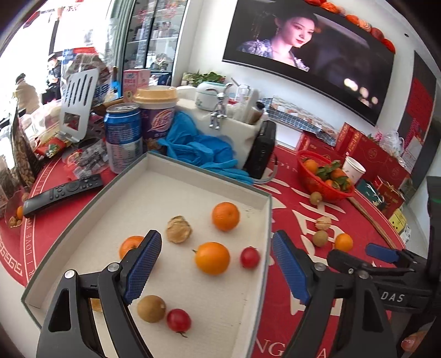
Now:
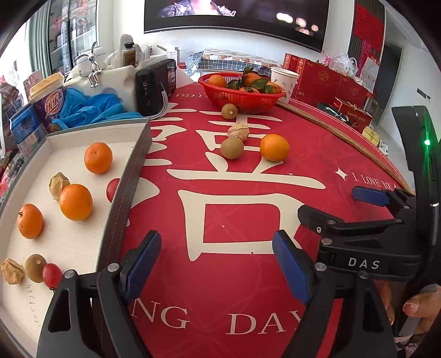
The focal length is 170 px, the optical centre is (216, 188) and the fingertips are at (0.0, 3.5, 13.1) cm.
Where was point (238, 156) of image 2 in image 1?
[322, 245]
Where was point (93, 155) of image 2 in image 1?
[227, 215]
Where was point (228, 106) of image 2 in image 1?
[317, 195]
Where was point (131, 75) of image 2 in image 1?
[253, 136]
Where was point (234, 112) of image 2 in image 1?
[319, 200]
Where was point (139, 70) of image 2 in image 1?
[260, 134]
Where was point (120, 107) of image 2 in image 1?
[236, 163]
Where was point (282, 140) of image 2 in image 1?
[350, 239]
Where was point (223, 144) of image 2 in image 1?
[317, 235]
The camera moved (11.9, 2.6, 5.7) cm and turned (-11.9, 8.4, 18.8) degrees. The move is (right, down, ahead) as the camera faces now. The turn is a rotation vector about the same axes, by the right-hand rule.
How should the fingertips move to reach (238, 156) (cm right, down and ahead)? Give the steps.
In image 1: (322, 245)
Lens distortion: too large to triangulate
Depth: about 18.7 cm
Right of the camera = (x - centre x) * depth / focal length = (238 - 216) * 18.7 / 170 = 2.4 cm
Down from the camera = (y - centre y) * depth / focal length = (156 - 188) * 18.7 / 170 = -3.5 cm
From the fingertips = (right, down, depth) - fingertips = (2.4, -3.5, 18.7) - (0.0, 3.5, 13.1) = (2.4, -7.0, 5.6) cm
Between the fingers? no
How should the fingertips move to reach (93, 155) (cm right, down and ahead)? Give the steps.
In image 1: (227, 215)
Lens distortion: too large to triangulate
Depth: about 14.3 cm
Right of the camera: about -13.0 cm
Down from the camera: about -3.4 cm
From the fingertips = (right, down, depth) - fingertips = (-13.0, -3.4, 14.3) - (0.0, 3.5, 13.1) = (-13.0, -6.9, 1.2) cm
Between the fingers? no
